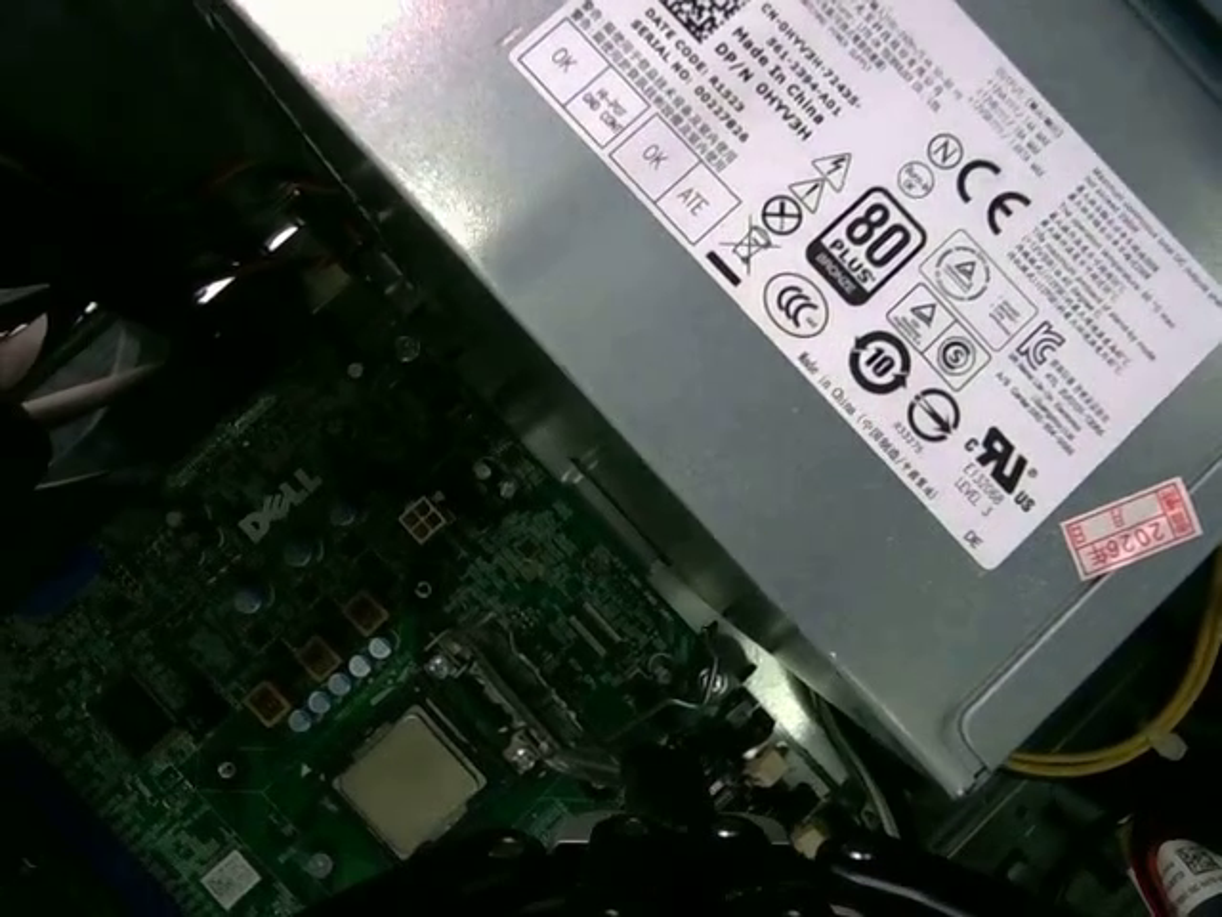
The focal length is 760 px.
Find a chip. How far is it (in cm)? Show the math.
Location: (409, 784)
Edge pixels: (366, 823), (452, 747)
Apparent size = sqrt((452 - 366)^2 + (823 - 747)^2) = 115 px
Actual size ≈ 3.3 cm
Distance from the camera = focal length * actual size / apparent size = 760 * 3.3 / 115 = 21.8 cm
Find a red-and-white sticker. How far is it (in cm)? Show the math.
Location: (1152, 520)
Edge pixels: (1071, 553), (1192, 505)
Apparent size = sqrt((1192 - 1071)^2 + (553 - 505)^2) = 130 px
Actual size ≈ 1.5 cm
Distance from the camera = focal length * actual size / apparent size = 760 * 1.5 / 130 = 8.8 cm
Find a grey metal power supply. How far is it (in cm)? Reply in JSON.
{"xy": [816, 425], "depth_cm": 8.2}
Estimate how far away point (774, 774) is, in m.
0.204
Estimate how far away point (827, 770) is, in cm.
22.7
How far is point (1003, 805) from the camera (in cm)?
23.0
